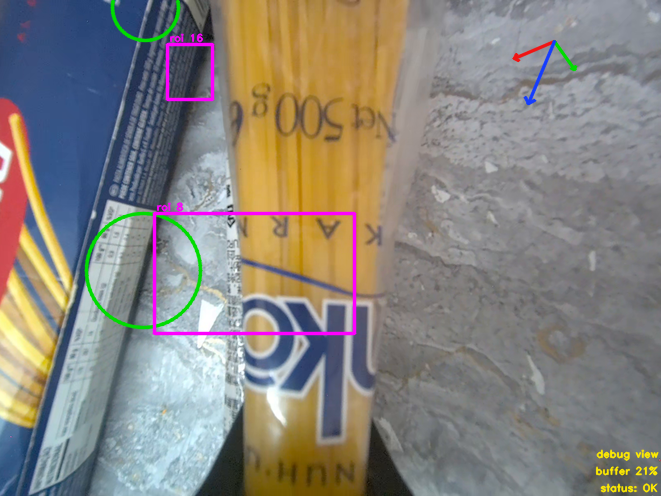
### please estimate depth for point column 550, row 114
Approximately 0.109 metres

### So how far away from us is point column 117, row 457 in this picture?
Approximately 0.111 metres

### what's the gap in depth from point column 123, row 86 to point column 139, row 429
Approximately 0.032 metres

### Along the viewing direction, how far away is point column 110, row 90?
Approximately 0.077 metres

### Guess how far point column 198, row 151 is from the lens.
Approximately 0.112 metres

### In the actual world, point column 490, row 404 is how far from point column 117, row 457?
Approximately 0.154 metres

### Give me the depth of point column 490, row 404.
Approximately 0.109 metres

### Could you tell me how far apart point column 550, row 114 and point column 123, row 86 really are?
Approximately 0.146 metres

